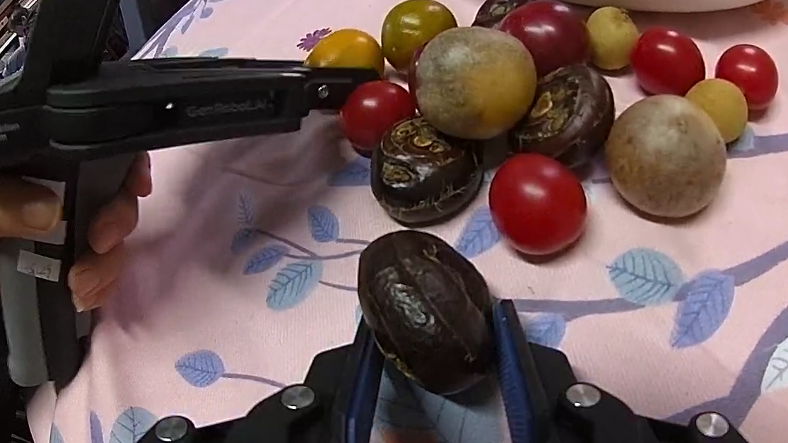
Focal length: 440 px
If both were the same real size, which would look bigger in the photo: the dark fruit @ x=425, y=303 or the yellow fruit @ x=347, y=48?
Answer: the dark fruit
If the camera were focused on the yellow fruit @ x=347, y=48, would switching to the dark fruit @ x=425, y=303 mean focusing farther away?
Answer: no
